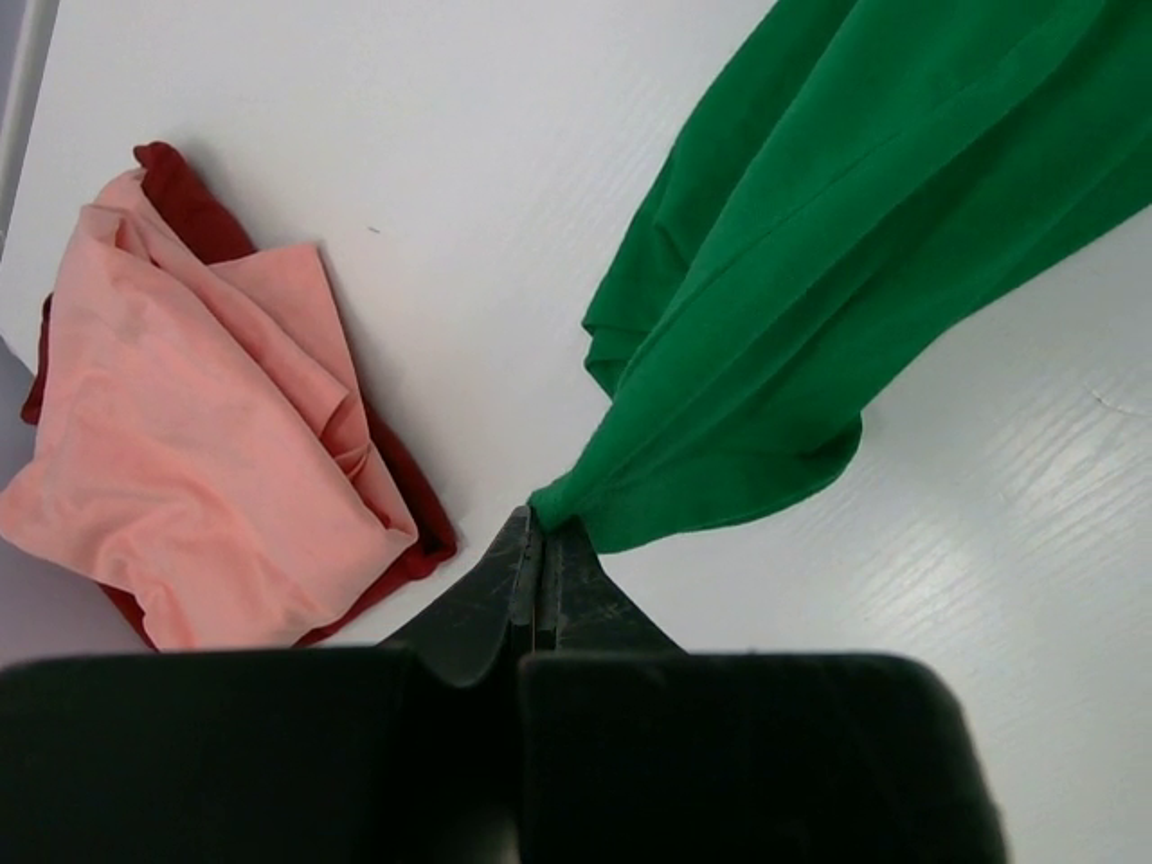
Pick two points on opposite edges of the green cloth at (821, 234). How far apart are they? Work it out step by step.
Real span ≈ 11.3 cm
Opposite edges: (704, 100), (922, 349)
Apparent span = √((922 - 704)² + (349 - 100)²) = 331 px
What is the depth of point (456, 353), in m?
0.333
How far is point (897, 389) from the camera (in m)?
0.252
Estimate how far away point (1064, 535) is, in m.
0.240
